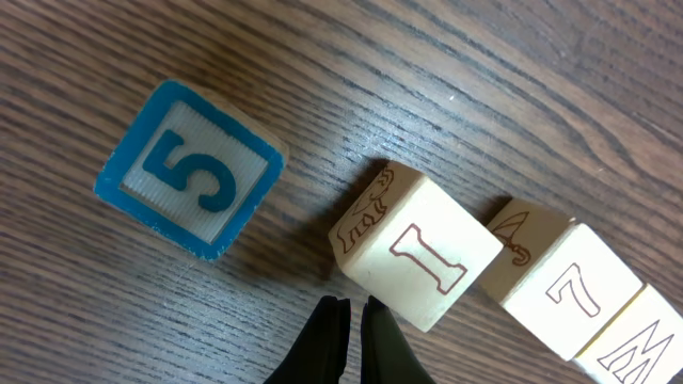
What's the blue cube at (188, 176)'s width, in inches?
1.2 inches

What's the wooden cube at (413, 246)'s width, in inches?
1.5 inches

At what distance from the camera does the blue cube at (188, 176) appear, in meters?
0.073 meters

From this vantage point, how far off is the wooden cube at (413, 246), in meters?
0.084 meters

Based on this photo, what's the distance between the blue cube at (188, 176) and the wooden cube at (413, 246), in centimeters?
5.3 centimeters

